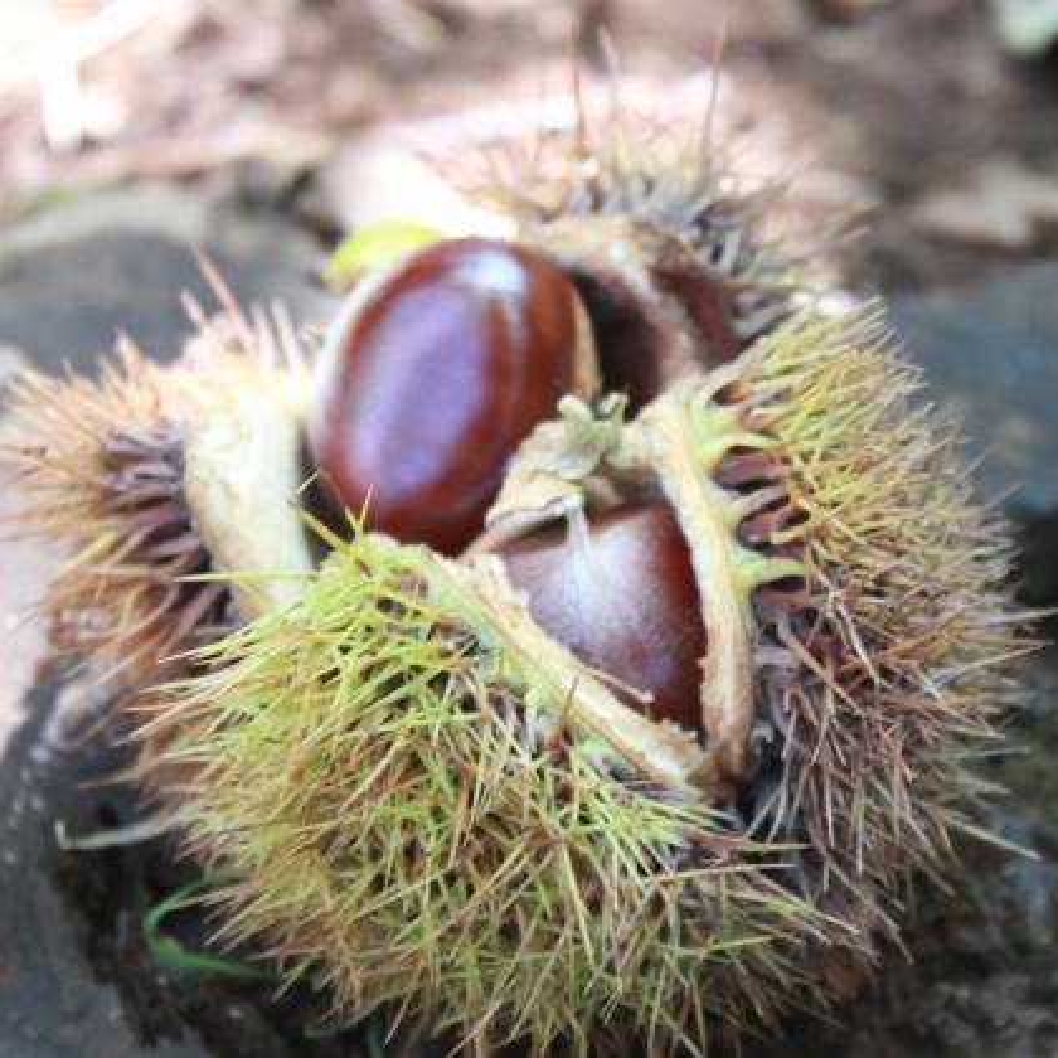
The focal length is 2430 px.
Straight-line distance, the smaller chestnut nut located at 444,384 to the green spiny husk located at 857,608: 4.3 centimeters.
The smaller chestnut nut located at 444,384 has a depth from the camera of 21.9 centimeters.
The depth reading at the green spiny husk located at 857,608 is 20.8 centimeters.
